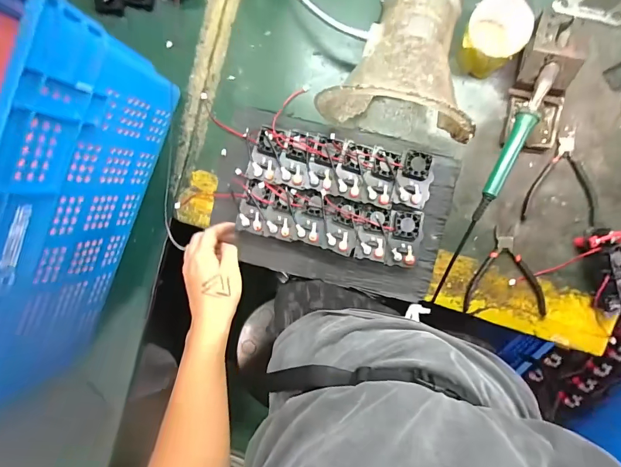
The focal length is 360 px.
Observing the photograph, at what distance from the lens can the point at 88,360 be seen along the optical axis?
2.245ft

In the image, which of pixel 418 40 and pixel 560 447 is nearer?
pixel 560 447

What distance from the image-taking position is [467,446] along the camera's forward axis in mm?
286

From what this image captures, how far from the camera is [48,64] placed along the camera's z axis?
1.147 ft

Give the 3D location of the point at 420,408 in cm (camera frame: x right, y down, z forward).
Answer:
(9.6, 15.4, 32.0)

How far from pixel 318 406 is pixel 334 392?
21 millimetres

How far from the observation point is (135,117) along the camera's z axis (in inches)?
20.89

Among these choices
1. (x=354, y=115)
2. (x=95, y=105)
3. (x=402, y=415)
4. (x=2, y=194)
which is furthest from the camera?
(x=354, y=115)

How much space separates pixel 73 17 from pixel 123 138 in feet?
0.604

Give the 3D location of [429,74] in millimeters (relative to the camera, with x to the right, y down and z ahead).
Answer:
(143, -191, 439)

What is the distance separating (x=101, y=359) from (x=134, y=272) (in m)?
0.189

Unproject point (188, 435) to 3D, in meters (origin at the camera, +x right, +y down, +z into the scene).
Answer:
(-0.121, 0.202, 0.364)

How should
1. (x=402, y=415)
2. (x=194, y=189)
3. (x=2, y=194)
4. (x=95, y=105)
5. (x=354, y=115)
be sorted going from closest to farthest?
(x=402, y=415), (x=2, y=194), (x=95, y=105), (x=354, y=115), (x=194, y=189)

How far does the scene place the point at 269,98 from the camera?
0.604 m

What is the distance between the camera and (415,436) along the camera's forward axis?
279 mm

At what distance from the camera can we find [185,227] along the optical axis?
663mm

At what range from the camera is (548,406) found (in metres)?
0.857

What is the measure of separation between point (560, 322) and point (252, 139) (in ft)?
1.924

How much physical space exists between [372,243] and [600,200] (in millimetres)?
354

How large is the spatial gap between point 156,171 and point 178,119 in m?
0.097

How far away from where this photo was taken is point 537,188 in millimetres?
576

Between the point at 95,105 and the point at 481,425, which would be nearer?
the point at 481,425

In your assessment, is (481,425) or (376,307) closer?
(481,425)
